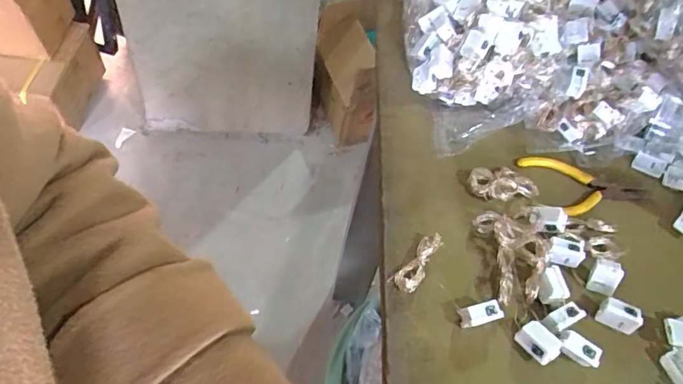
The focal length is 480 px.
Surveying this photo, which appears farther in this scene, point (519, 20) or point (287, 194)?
point (287, 194)

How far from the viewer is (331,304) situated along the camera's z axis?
1.11 metres

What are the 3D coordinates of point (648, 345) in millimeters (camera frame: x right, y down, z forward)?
(228, 114, 356)

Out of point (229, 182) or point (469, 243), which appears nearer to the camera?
point (469, 243)

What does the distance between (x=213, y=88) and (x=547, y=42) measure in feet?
2.95

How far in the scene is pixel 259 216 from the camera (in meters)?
1.22

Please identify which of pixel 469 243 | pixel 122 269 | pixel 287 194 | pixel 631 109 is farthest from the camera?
pixel 287 194

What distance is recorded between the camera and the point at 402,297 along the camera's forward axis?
0.36 m

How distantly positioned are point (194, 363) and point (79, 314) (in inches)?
2.35

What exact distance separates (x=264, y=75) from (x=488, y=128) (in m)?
0.80

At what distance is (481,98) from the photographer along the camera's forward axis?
0.44 meters

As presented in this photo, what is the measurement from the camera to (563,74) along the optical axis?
446mm

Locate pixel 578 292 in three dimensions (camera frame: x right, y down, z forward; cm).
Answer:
(18.4, 7.8, 37.4)

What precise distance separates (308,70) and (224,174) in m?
0.34

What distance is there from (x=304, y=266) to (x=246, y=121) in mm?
411

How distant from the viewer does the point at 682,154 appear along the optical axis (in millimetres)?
438

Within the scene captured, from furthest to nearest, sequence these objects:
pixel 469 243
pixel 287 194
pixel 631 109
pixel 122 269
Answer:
pixel 287 194 > pixel 631 109 > pixel 469 243 > pixel 122 269

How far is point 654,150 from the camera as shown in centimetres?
46.8

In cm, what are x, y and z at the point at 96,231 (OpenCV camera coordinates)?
(-13.0, 2.1, 25.6)

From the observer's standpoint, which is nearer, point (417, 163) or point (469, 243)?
point (469, 243)

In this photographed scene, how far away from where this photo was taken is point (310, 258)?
3.901ft

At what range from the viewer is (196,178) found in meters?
1.23

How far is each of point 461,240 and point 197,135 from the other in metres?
1.04
